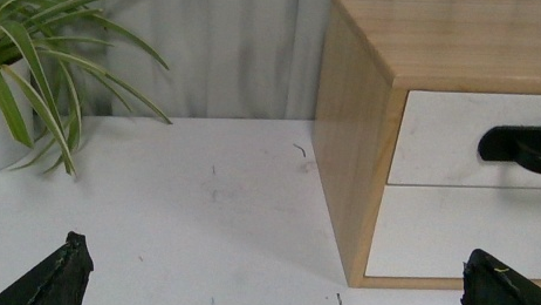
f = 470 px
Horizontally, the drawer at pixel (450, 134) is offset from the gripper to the right.
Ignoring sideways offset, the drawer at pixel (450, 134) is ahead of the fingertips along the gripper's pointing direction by 22.2 cm.
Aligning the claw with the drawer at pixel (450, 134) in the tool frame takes 15.5 cm to the right and 9.3 cm down.
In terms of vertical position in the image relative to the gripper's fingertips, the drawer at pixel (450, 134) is further up.
